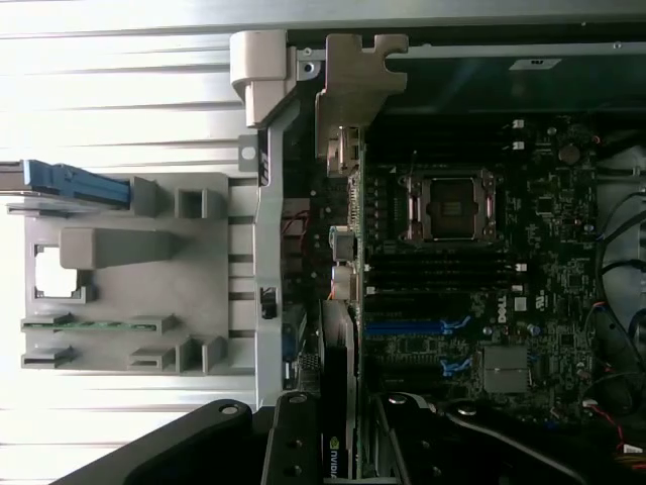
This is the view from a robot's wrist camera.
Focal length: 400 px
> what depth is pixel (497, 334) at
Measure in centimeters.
It's roughly 39.0 centimeters from the lens.
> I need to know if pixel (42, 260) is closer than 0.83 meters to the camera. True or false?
True
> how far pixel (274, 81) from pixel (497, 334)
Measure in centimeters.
I get 31.3 centimeters.
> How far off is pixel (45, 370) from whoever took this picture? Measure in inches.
The camera is 16.8 inches from pixel (45, 370).
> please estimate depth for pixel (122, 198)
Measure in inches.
14.5 inches, roughly.
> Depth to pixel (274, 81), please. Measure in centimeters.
It's 24.5 centimeters away.
